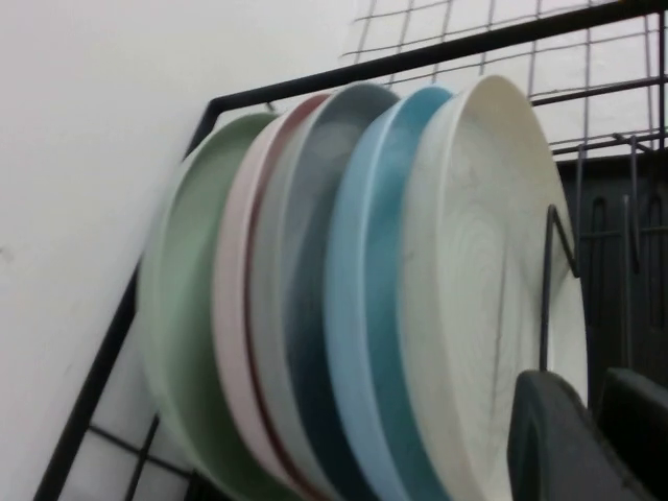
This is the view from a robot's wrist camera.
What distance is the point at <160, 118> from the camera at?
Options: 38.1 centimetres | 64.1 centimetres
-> 38.1 centimetres
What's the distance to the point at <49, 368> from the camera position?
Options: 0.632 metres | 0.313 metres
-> 0.313 metres
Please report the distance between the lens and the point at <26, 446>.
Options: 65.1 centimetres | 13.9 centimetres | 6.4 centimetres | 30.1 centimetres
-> 30.1 centimetres
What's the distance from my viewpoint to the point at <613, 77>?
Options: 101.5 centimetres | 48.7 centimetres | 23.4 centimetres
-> 48.7 centimetres
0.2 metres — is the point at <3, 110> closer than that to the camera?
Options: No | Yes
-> No
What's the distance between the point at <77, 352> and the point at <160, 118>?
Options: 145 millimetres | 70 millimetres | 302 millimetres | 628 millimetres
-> 145 millimetres
